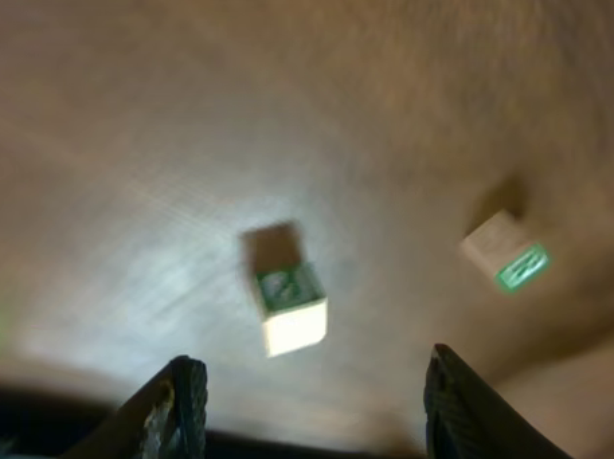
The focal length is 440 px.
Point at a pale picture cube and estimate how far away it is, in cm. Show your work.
Pixel: (292, 298)
Edge pixels: (284, 270), (301, 346)
Span in the image = √((301 - 284)² + (346 - 270)²) = 78 px
Actual span ≈ 4.0 cm
Distance from the camera = focal length · actual span / span in the image = 440 · 4.0 / 78 = 22.6 cm
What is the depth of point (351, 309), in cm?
27.0
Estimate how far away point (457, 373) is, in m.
0.078
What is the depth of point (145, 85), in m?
0.149
